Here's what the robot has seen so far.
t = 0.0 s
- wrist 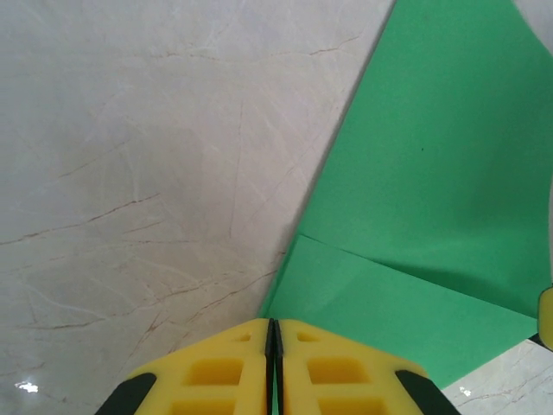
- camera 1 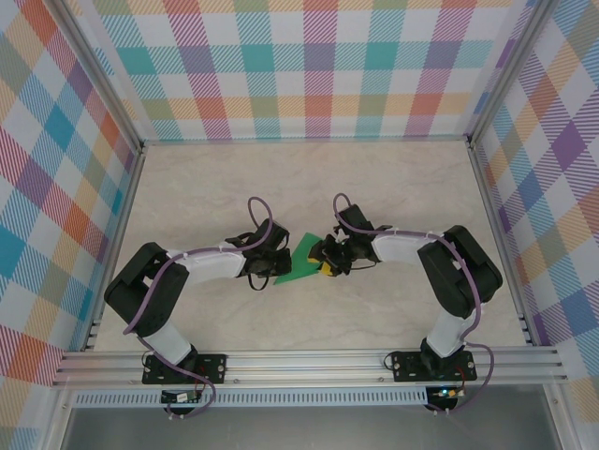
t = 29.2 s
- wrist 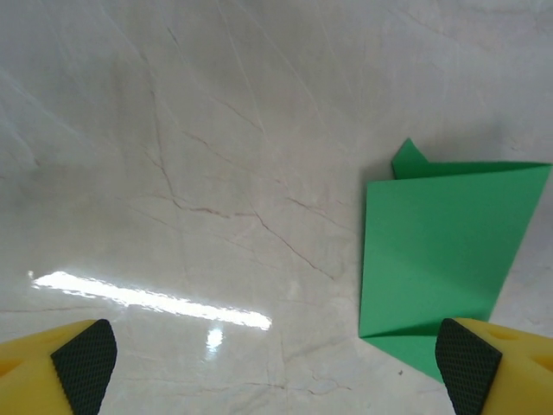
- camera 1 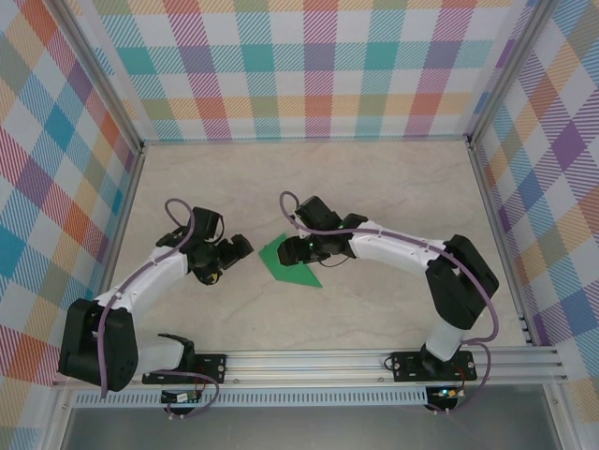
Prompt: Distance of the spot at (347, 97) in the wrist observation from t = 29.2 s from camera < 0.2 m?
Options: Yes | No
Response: Yes

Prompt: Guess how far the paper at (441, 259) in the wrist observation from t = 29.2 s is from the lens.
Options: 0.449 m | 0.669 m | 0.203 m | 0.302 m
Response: 0.203 m

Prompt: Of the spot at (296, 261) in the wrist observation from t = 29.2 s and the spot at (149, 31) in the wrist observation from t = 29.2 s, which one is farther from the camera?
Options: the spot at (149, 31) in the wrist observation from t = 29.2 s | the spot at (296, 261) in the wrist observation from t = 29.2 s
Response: the spot at (296, 261) in the wrist observation from t = 29.2 s

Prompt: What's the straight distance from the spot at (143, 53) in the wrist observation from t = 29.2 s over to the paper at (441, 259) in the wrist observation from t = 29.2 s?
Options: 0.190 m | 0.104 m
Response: 0.190 m

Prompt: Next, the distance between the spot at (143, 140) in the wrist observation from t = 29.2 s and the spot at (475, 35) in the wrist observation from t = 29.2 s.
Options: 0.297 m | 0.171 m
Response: 0.171 m

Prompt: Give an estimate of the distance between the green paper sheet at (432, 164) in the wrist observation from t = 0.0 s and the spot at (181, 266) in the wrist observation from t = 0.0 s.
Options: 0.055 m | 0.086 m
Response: 0.086 m

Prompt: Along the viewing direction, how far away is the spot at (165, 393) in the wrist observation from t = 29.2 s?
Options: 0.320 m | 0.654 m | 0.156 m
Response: 0.156 m

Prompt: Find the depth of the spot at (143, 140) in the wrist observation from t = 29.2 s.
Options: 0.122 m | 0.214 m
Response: 0.122 m

